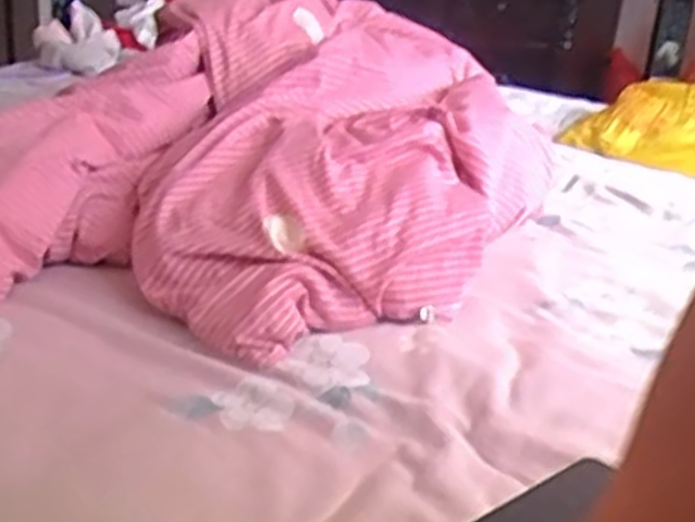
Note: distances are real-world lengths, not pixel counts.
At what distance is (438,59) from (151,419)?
2.300 ft

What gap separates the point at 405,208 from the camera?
97.7 cm

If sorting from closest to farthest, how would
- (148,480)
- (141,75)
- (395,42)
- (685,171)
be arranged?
(148,480) < (141,75) < (395,42) < (685,171)

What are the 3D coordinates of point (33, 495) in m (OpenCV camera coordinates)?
(-0.239, 0.179, 0.703)

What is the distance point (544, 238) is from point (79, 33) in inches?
44.25

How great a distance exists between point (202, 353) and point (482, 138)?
43.2cm

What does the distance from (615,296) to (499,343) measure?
0.198m

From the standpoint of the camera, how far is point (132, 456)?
2.492 feet

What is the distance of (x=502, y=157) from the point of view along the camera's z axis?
44.45 inches

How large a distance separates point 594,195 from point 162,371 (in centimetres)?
77.6

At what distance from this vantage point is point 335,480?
75.8cm

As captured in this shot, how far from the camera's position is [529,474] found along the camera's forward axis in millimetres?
778

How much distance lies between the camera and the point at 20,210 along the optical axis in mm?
996

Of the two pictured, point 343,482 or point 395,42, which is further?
point 395,42

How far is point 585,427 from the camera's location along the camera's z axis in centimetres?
82.1

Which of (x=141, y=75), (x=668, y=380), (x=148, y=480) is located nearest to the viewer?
(x=668, y=380)

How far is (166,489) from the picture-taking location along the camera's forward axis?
2.378 feet

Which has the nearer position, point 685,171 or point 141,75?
point 141,75

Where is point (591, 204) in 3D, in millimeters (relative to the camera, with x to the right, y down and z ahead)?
(342, -80, 1369)

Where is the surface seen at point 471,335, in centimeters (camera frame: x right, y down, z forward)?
(12.6, 7.7, 98.3)

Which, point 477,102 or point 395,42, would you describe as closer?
point 477,102

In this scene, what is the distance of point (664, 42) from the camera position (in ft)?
7.156

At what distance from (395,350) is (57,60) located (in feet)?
4.133
